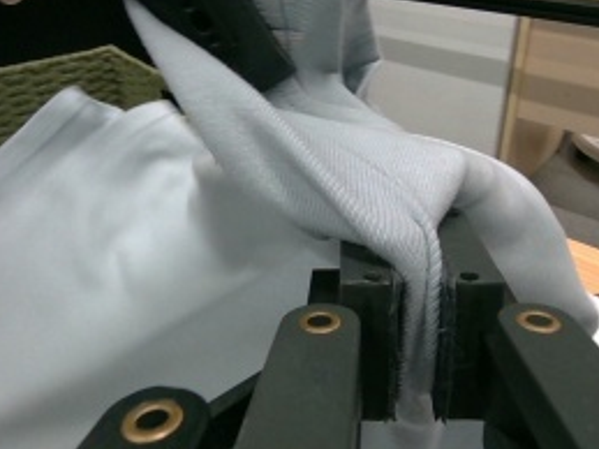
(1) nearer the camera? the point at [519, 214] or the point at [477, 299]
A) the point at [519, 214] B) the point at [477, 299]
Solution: B
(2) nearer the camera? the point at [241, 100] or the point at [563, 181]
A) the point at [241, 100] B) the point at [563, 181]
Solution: A
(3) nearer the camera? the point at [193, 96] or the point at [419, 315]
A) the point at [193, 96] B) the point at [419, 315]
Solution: B
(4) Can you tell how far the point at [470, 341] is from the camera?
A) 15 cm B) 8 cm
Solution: B
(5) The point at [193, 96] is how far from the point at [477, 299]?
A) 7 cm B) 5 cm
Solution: A
